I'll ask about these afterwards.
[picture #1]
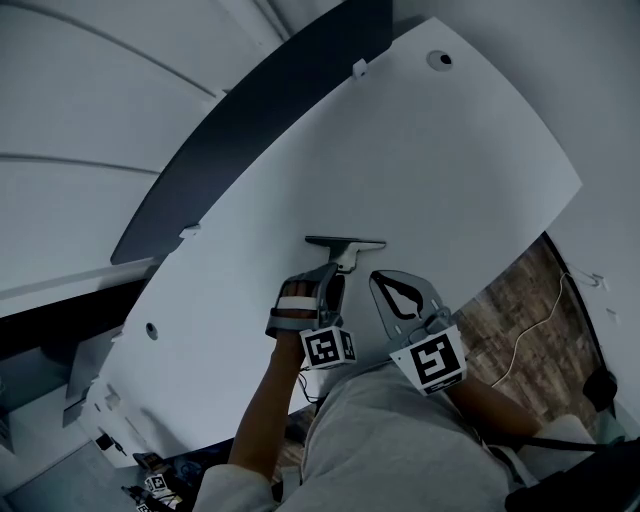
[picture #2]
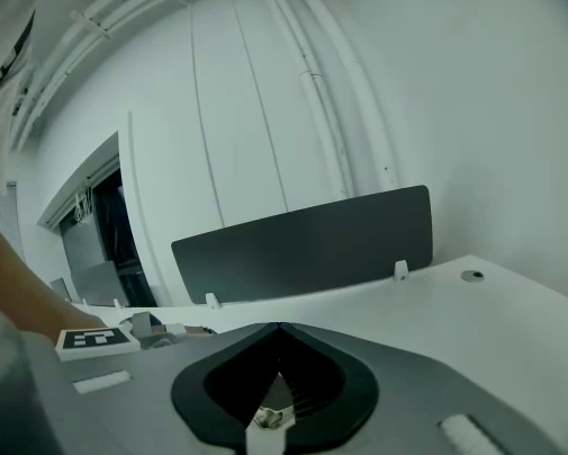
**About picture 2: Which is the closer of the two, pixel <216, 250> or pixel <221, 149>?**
Pixel <216, 250>

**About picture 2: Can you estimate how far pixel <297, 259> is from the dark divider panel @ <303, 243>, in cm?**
4.9 cm

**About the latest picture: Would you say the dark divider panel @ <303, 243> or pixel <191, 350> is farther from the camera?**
The dark divider panel @ <303, 243>

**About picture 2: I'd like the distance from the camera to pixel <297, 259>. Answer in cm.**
47.6 cm

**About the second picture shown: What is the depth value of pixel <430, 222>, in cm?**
39.4 cm

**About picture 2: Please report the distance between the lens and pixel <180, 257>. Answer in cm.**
52.1 cm

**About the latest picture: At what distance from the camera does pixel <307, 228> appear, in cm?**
45.7 cm

